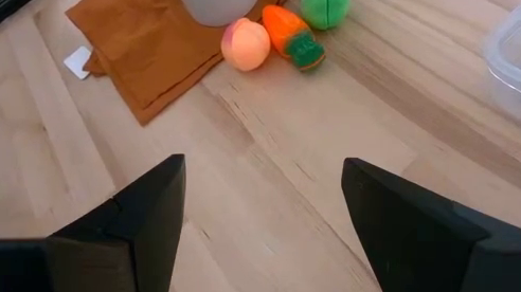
Does the brown cloth seen at (x=157, y=52) appear to the left or to the right of the peach-coloured ball in the frame?
Left
Looking at the gripper camera image, is the peach-coloured ball narrower than 10 centimetres?
Yes
